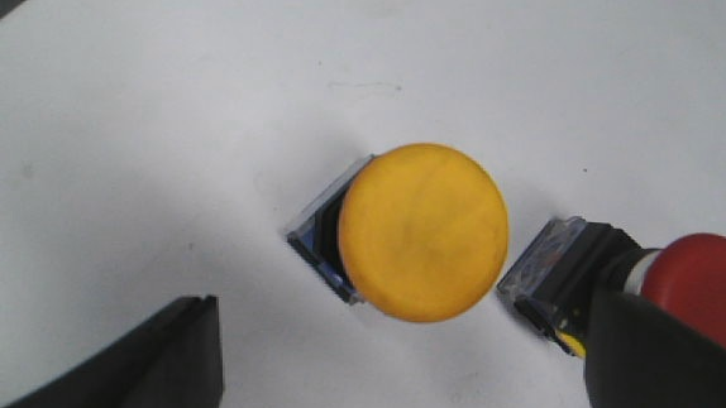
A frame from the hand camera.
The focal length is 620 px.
Copying the photo's arrangement of the red button at (703, 278) and the yellow button at (423, 234) onto a shelf, which side would the red button at (703, 278) occupy, left or right?
Answer:
right
Pick the item nearer the photo's left edge: the yellow button at (423, 234) or the red button at (703, 278)?
Answer:
the yellow button
